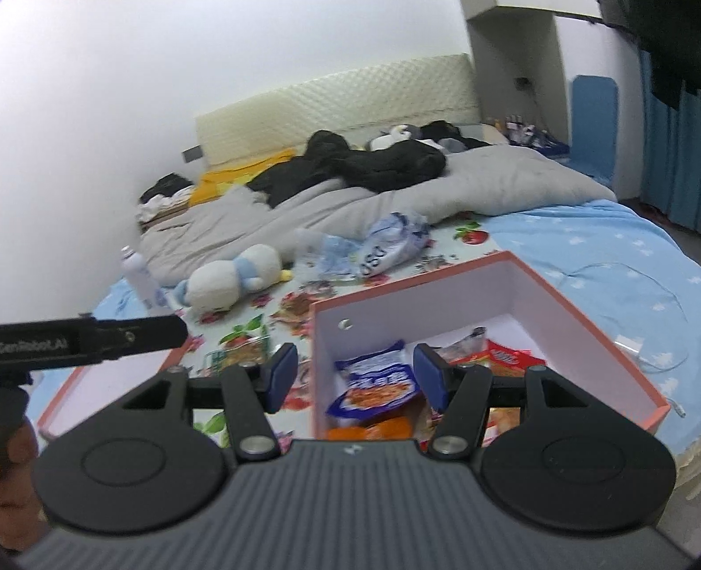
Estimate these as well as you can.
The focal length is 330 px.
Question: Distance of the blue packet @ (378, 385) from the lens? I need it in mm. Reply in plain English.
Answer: It's roughly 403 millimeters from the lens.

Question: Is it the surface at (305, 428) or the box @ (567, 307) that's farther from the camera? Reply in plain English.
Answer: I think the surface at (305, 428).

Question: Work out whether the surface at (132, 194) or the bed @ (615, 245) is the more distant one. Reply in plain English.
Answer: The farther one is the surface at (132, 194).

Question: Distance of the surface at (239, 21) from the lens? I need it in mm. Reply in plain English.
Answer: 1551 millimeters from the camera.

